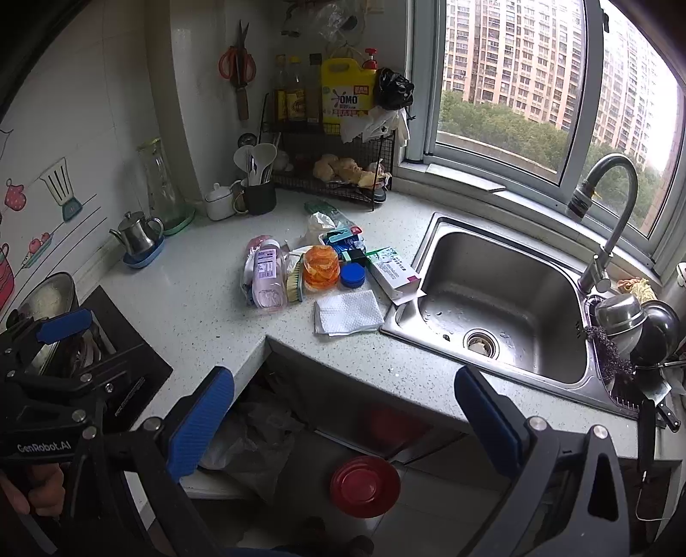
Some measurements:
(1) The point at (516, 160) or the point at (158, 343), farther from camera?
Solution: The point at (516, 160).
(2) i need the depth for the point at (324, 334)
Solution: 0.404 metres.
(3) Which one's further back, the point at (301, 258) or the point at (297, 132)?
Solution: The point at (297, 132).
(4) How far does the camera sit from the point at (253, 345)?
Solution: 0.390 metres.
